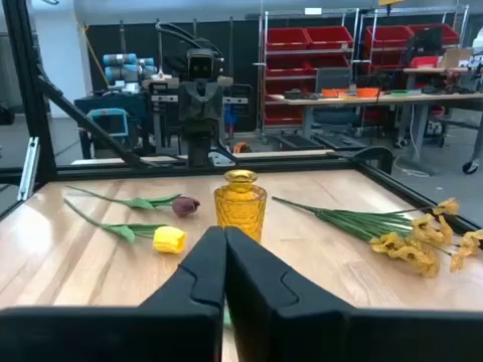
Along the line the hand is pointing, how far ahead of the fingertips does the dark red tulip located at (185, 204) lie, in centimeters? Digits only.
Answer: 39.7
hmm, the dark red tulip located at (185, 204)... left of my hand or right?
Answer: left
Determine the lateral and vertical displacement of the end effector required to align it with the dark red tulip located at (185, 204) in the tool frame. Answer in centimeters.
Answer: 2.7 left and 16.8 down
